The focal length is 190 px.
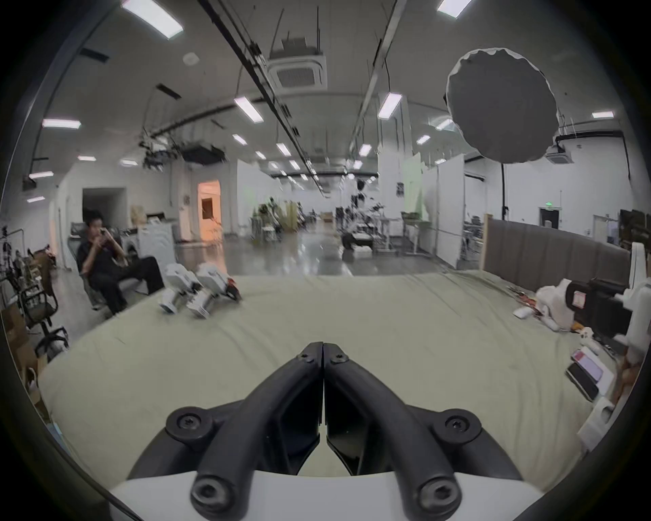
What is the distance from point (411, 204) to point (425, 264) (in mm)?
1481

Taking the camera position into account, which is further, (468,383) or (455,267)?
(455,267)

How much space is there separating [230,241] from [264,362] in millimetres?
6294

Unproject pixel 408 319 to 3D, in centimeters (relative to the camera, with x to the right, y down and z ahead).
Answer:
(27.8, 19.7, 58.9)

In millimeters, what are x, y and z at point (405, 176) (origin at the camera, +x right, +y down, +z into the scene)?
(1897, -2011, 4069)

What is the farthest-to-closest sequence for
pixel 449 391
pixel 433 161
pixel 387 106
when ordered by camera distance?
1. pixel 433 161
2. pixel 387 106
3. pixel 449 391

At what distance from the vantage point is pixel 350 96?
4632mm

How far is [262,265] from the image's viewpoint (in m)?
3.276

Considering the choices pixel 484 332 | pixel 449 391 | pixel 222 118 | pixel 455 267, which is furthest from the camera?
pixel 222 118

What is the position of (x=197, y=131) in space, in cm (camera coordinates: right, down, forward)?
(-455.2, -457.4, 476.6)

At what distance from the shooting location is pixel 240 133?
5738 mm

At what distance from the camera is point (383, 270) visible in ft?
9.217

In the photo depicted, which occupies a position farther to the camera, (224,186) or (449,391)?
(224,186)

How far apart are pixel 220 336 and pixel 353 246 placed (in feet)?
12.065

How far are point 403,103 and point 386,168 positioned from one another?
8.338ft

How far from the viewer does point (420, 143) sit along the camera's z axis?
222.09 inches

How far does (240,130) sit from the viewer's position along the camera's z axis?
555.9 centimetres

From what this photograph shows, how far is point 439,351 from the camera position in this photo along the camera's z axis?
1.356 feet

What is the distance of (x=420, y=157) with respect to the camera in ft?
10.349

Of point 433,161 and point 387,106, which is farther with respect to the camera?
point 433,161

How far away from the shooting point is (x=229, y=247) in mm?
5031

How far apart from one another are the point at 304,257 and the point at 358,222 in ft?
4.734

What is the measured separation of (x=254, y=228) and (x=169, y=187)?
3855mm
